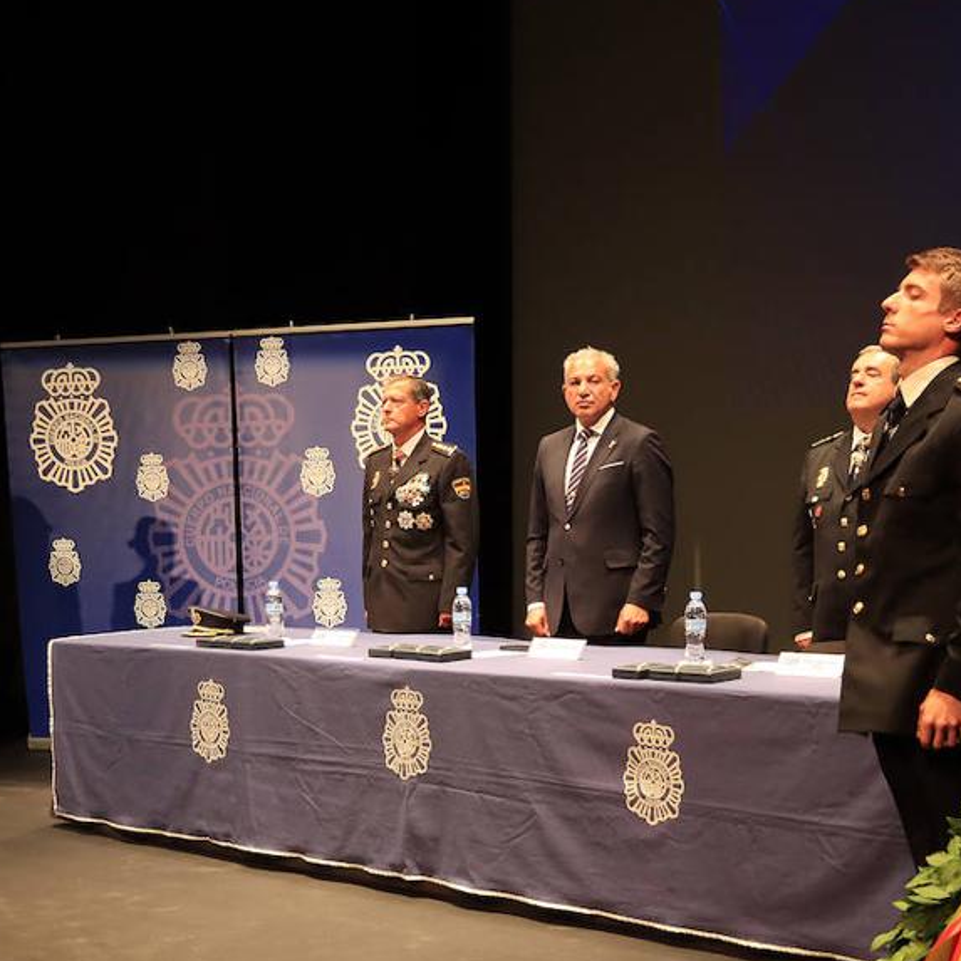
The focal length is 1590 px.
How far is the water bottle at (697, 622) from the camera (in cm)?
401.2
